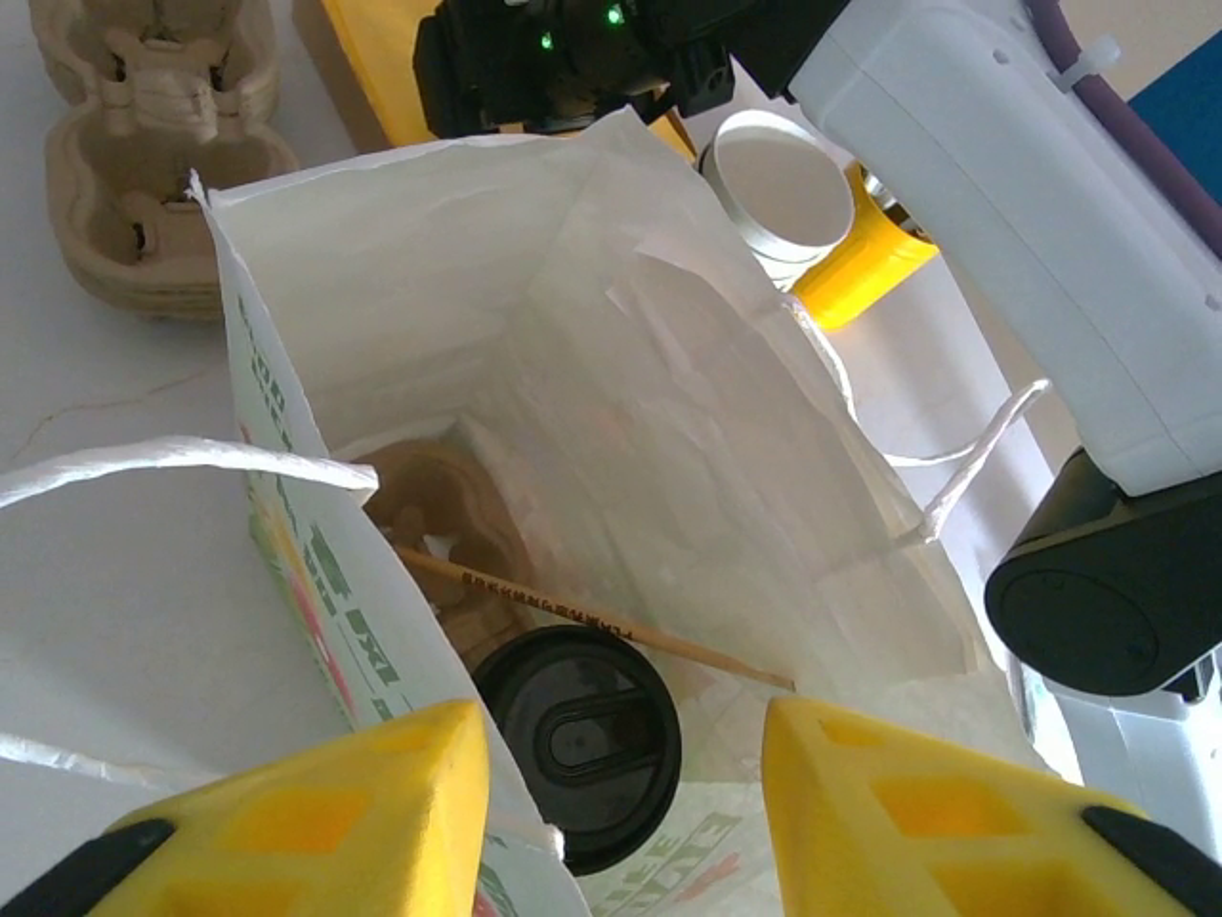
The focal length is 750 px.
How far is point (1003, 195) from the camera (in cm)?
22.9
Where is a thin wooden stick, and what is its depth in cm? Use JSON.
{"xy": [592, 621], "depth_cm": 30.2}
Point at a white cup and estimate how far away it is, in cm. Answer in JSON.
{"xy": [778, 188], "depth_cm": 38.8}
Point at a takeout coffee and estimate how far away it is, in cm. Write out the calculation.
Pixel: (579, 747)
Edge pixels: (543, 629), (647, 837)
Size in the image = √((647 - 543)² + (837 - 629)²) = 233 px
True size ≈ 8.3 cm
Depth = focal length · true size / size in the image = 750 · 8.3 / 233 = 26.7 cm
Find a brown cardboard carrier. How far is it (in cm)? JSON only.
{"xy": [428, 509], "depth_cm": 39.6}
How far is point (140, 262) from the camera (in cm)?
36.8
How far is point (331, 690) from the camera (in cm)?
34.7
